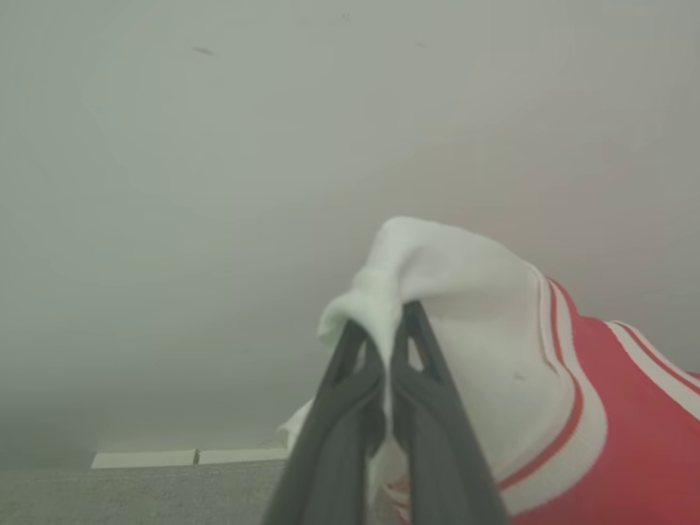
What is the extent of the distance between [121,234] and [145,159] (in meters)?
0.062

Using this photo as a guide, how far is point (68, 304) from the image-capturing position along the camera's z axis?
0.367 meters

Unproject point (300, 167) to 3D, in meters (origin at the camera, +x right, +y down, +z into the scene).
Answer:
(-0.033, -0.064, 0.330)

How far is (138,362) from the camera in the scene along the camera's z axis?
379 millimetres

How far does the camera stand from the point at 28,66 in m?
0.302

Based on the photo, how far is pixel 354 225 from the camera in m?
0.351

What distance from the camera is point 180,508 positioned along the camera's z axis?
0.702 feet

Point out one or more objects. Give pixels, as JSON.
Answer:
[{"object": "garment", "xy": [668, 485]}]

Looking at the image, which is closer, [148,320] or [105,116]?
[105,116]

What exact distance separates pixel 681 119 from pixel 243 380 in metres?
0.375

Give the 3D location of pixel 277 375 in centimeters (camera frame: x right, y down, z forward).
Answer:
(-5.8, 9.0, 39.2)

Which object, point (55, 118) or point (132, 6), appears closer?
point (132, 6)

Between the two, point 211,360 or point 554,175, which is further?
point 211,360

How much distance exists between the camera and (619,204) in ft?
1.105

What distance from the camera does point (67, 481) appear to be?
0.225m

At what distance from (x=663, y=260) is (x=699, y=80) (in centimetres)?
14.1

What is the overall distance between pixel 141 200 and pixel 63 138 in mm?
57

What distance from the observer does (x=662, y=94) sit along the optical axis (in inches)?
11.60
